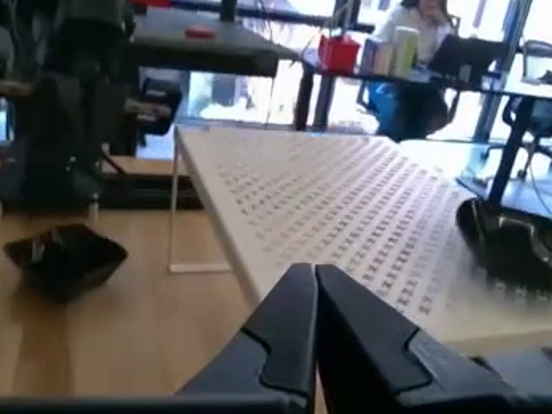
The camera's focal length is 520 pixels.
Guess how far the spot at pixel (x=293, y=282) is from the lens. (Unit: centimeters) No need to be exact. approximately 9 centimeters
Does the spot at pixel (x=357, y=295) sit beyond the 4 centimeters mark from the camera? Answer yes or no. yes
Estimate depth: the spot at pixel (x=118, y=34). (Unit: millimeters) approximately 434 millimeters
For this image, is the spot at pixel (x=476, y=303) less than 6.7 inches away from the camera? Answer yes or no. no
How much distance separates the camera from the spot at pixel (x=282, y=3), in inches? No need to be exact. approximately 129 inches
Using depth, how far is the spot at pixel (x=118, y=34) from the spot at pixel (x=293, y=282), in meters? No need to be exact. approximately 0.40 meters
